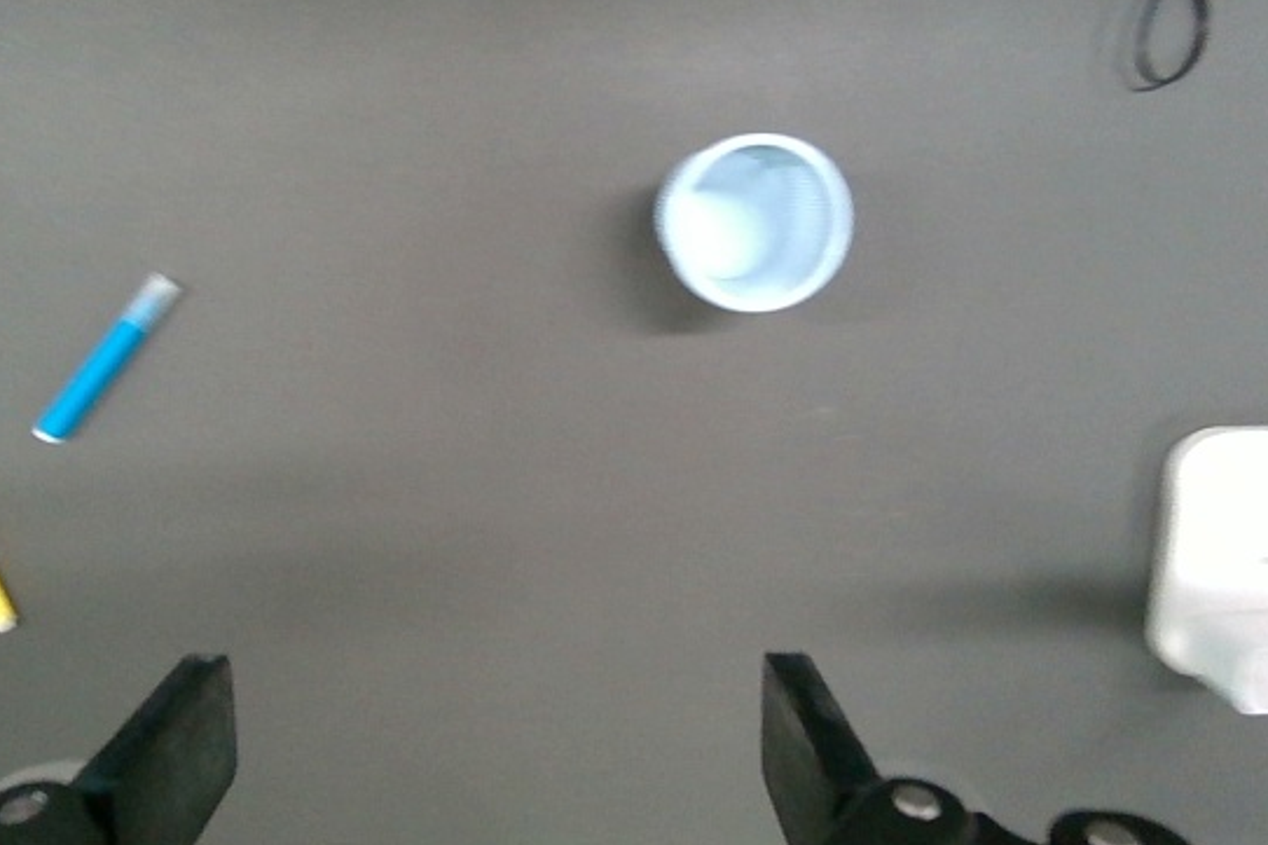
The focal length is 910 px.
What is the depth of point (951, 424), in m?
0.58
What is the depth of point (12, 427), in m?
0.58
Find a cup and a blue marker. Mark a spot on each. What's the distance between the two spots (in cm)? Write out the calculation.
Cup: pixel (754, 221), depth ≈ 54.4 cm
Blue marker: pixel (150, 303), depth ≈ 56.1 cm
Offset in the image plane ≈ 37.4 cm
Depth offset = 56.1 − 54.4 = 1.7 cm
Straight-line distance = √(offset in the image plane² + depth offset²) = √(37.4² + 1.7²) = 37.4 cm
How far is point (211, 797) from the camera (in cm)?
14.0
